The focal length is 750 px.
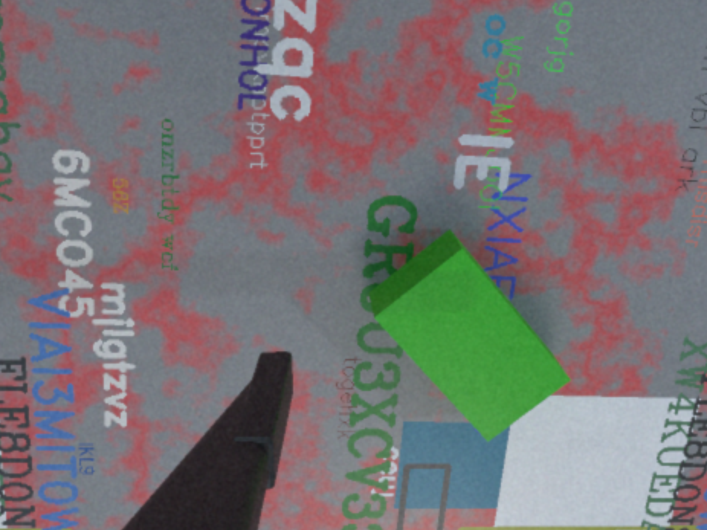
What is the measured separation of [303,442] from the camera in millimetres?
173

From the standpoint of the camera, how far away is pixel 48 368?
0.162 metres

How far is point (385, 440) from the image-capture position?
175 mm

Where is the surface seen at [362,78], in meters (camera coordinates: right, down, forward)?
(0.002, -0.036, 0.145)

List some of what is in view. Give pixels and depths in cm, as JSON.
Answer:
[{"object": "block", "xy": [466, 336], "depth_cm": 15.3}]

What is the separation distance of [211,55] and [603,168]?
8.3 cm

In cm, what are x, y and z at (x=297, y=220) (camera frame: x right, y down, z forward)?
(-1.1, -0.9, 15.4)

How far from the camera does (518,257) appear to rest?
0.161m

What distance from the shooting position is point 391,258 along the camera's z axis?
0.159m

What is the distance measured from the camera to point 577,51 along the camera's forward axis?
0.146 metres

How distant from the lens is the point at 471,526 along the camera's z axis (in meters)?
0.185

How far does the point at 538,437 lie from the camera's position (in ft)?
0.583
